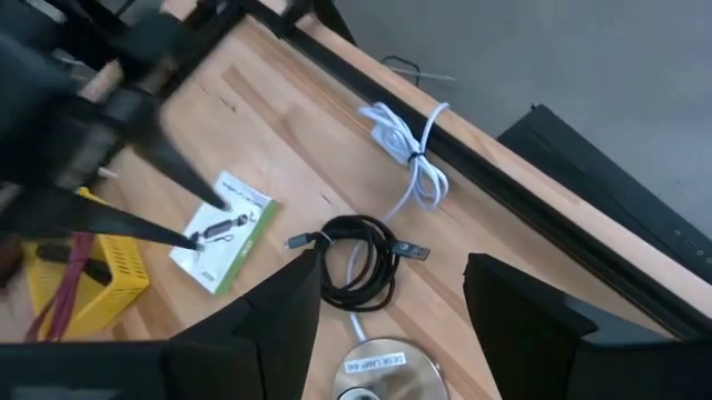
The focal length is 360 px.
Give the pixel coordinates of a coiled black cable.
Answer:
(356, 261)

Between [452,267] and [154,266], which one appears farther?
[154,266]

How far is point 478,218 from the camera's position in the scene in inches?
12.79

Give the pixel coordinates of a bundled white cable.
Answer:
[406,146]

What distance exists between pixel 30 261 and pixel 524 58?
142.0 cm

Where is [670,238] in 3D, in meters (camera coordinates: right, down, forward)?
(0.475, 0.056, 0.554)

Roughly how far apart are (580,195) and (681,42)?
93.5 centimetres

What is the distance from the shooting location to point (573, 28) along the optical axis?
1.255 meters

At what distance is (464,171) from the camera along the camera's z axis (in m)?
0.335

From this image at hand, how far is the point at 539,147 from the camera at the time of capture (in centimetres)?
66.6

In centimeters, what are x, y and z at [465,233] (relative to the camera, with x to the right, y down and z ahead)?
(9.2, 2.9, 32.5)

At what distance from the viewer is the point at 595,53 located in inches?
47.28

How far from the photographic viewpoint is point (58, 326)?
0.376 metres

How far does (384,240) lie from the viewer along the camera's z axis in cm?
32.5

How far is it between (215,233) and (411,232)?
0.715ft

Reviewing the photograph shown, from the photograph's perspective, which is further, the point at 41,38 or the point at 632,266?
the point at 632,266

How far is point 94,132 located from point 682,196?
130.6 centimetres

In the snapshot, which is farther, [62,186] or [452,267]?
[452,267]

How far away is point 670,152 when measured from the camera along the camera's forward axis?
1038mm
